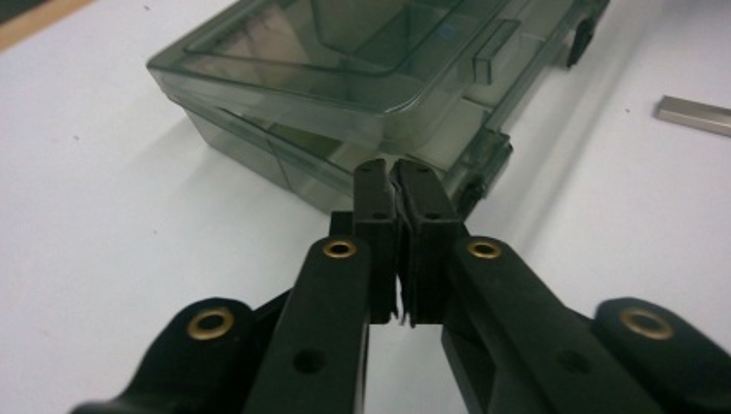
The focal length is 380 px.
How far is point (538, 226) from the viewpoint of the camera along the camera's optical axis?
149 mm

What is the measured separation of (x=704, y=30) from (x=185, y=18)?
1.082 ft

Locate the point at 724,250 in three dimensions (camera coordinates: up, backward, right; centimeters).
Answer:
(-1.6, -13.7, 13.2)

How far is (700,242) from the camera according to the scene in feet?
0.457

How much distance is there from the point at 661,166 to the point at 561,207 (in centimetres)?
5.1

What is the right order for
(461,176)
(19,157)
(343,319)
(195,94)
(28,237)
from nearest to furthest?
1. (343,319)
2. (461,176)
3. (195,94)
4. (28,237)
5. (19,157)

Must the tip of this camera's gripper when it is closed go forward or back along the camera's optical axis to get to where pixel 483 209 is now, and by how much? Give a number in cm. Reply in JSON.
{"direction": "forward", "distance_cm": 4.4}

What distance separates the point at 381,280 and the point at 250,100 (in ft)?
0.293

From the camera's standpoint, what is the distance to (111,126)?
8.18 inches

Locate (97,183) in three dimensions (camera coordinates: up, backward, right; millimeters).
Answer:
(12, -184, -133)

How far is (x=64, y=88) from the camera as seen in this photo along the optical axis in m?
0.233

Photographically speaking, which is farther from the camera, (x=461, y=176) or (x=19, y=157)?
(x=19, y=157)

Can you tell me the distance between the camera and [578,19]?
0.572ft

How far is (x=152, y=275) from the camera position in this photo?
0.499ft

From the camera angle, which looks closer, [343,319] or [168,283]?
[343,319]

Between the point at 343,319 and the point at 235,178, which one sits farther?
the point at 235,178

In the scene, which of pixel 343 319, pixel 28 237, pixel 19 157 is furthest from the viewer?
pixel 19 157

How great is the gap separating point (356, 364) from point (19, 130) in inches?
10.40

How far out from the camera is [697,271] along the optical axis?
0.436 ft

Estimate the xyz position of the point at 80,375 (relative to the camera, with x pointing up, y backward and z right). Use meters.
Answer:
(-0.060, -0.132, -0.101)

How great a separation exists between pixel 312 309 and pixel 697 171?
181mm

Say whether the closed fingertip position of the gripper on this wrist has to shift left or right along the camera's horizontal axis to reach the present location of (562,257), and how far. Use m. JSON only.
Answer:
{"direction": "right", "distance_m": 0.065}

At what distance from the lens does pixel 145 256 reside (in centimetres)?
15.8

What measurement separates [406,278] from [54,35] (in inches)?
13.05

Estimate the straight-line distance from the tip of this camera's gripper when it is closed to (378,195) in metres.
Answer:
0.024

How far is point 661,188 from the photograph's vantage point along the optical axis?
15.4 cm

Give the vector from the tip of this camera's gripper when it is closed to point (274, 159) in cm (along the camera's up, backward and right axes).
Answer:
(2.1, -3.7, -4.6)
